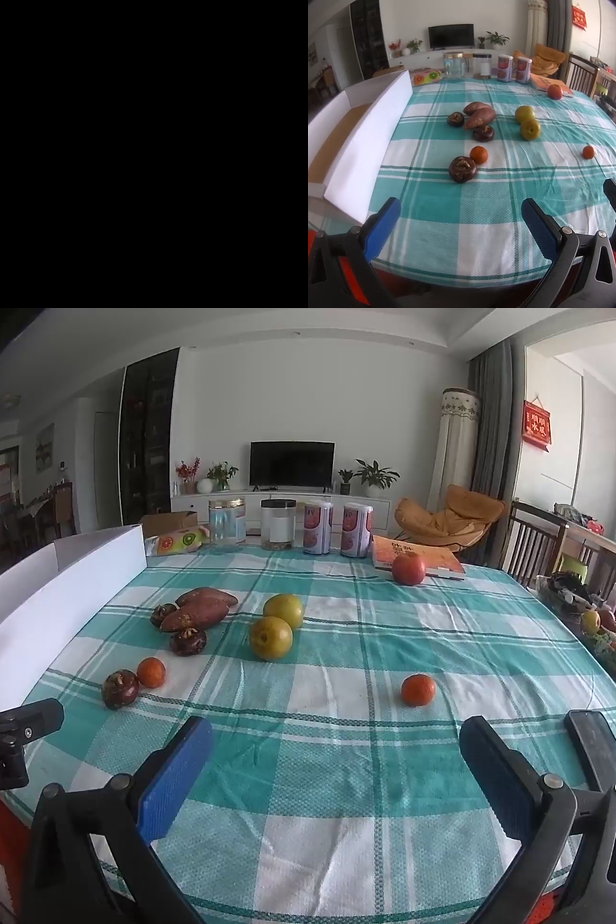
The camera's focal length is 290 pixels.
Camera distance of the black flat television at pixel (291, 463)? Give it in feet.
Roughly 8.9 feet.
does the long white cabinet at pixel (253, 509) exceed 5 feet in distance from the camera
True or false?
True.
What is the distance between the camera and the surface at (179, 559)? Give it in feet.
Roughly 2.0 feet.
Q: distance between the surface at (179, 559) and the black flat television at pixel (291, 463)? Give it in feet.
Roughly 8.4 feet.
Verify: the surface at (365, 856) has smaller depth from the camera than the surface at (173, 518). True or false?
True.
